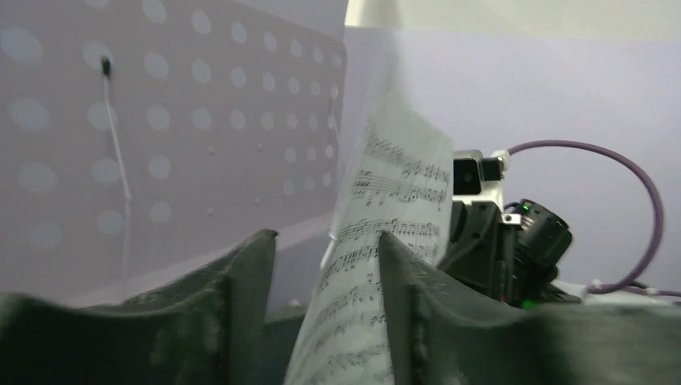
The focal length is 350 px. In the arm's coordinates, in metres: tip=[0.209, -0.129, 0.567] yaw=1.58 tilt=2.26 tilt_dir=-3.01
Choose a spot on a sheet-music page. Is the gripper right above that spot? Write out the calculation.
Sheet-music page: at (398, 196)
Where the gripper would land: (312, 314)
Gap right in the image ≈ 0.037 m
Gap up in the image ≈ 0.053 m
Image right, in the arm's axes = (cos(yaw), sin(yaw)) = (cos(1.58), sin(1.58)) = (-0.009, 1.000)
Image up, in the arm's axes = (-sin(yaw), cos(yaw)) = (-1.000, -0.009)
Move = gap right · image right + gap up · image up = 0.037 · (-0.009, 1.000) + 0.053 · (-1.000, -0.009) = (-0.053, 0.037) m
Target = tip + move = (0.209, -0.129) + (-0.053, 0.037) = (0.156, -0.092) m
Length of the move = √((-0.053)² + 0.037²) = 0.065 m
Lined up (within 0.02 m)? 0.065 ≥ 0.02, so no
